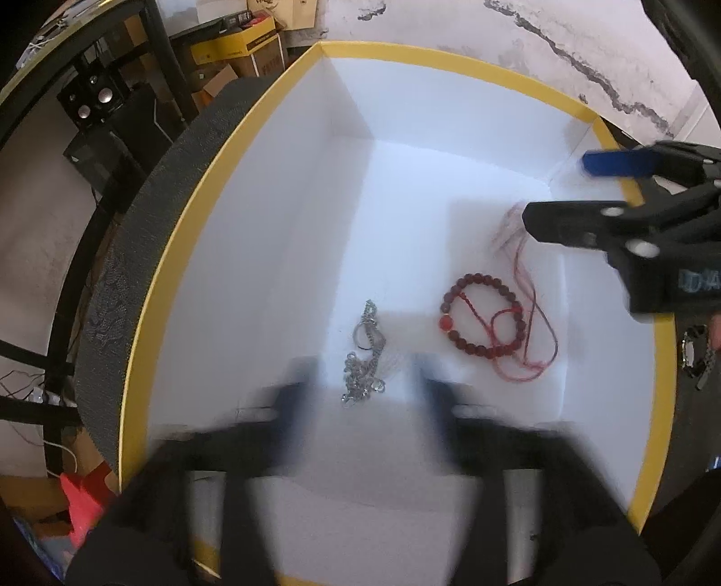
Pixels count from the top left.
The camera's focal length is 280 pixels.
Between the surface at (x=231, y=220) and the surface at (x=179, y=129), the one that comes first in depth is the surface at (x=231, y=220).
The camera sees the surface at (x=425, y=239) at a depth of 20.2 centimetres.
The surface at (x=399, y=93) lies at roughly 18.3 centimetres from the camera.
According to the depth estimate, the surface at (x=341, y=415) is 16.2 centimetres from the camera.
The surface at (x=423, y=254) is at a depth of 19.7 centimetres.
